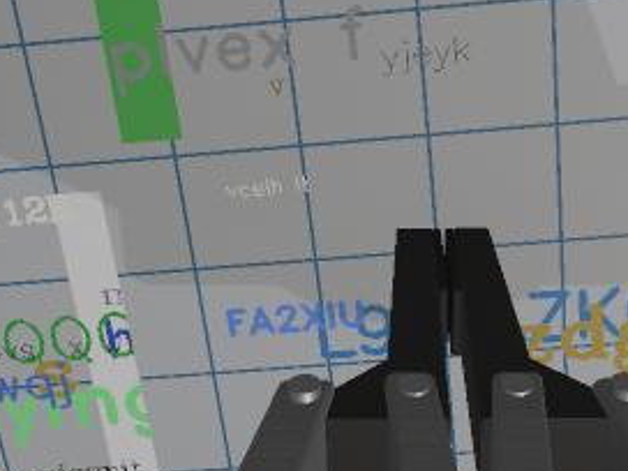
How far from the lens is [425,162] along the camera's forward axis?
0.183m

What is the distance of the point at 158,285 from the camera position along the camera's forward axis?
19.9 centimetres

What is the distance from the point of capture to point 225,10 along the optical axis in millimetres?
173

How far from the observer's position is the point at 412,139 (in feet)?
0.595

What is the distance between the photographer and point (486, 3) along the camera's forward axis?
16.9 cm

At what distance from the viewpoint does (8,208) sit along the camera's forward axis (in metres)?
0.194
